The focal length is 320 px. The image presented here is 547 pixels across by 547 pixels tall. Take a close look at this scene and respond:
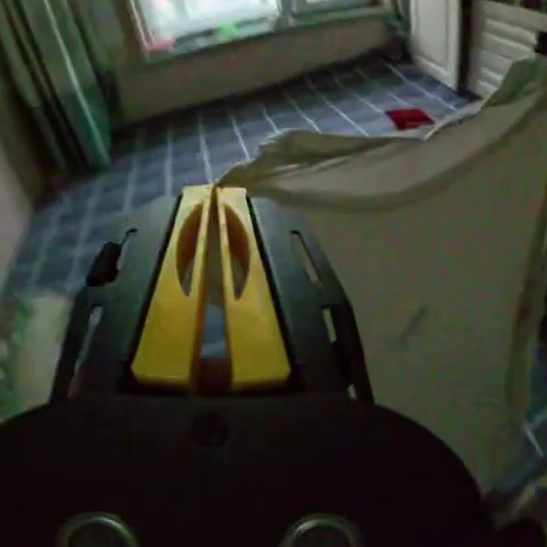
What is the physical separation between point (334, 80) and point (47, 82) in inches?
74.79

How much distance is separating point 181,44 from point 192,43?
0.253 feet

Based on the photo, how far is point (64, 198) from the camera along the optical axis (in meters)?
1.511

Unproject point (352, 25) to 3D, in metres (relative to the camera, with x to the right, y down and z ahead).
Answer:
(0.652, -1.697, 1.778)

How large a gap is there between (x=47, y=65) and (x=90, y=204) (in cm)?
83.4

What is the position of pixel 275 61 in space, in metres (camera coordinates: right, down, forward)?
(0.064, -1.413, 1.827)

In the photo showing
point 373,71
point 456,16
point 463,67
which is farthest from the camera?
point 373,71

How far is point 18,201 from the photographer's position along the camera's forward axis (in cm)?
133.5

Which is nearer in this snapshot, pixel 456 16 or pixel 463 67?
pixel 456 16

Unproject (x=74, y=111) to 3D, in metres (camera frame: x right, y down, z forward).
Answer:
(-1.103, -0.859, 1.363)

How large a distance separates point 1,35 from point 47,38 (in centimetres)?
31.3

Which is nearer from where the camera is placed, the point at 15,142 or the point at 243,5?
the point at 15,142

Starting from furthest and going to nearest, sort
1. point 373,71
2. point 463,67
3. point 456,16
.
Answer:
1. point 373,71
2. point 463,67
3. point 456,16

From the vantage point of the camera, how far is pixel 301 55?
6.068ft

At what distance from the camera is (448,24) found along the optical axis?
137.1 cm

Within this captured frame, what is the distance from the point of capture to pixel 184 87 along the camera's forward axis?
177.1 centimetres

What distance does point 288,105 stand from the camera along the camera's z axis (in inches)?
71.08

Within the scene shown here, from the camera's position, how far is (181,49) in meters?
1.572

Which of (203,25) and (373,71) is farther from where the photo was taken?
(373,71)

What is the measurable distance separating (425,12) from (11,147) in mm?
2732

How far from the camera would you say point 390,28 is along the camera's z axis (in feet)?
6.002

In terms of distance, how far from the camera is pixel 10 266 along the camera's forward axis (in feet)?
4.012

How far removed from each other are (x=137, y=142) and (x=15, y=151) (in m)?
0.786
